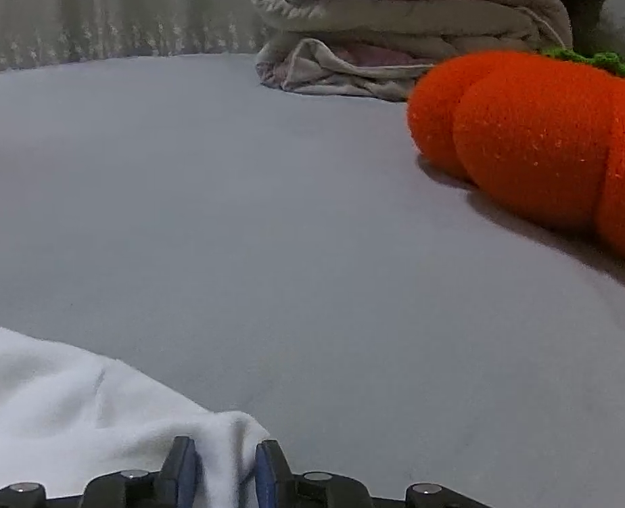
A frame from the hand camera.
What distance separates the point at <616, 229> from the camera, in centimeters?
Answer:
The camera is 29.6 cm from the point at <616, 229>.
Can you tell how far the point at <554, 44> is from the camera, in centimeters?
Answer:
I'd say 68.6 cm.
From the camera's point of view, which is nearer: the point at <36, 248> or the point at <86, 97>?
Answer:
The point at <36, 248> is nearer the lens.
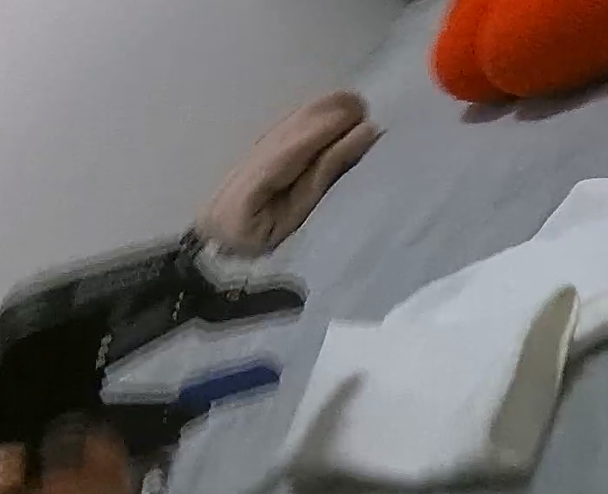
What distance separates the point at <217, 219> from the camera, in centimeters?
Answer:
The camera is 84.6 cm from the point at <217, 219>.
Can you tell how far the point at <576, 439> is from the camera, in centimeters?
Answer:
I'd say 20.2 cm.
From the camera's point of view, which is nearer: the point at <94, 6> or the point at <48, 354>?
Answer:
The point at <48, 354> is nearer the lens.
